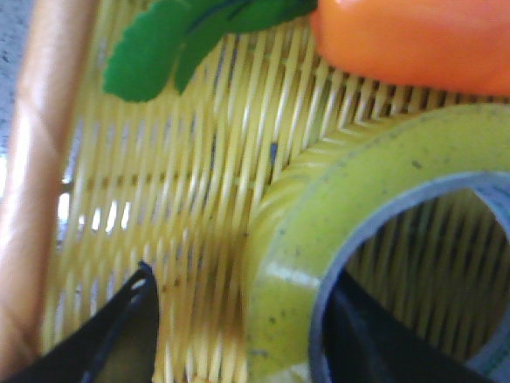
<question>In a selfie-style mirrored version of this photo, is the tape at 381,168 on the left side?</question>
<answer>Yes</answer>
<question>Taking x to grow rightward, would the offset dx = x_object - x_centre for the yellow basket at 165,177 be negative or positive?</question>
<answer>Negative</answer>
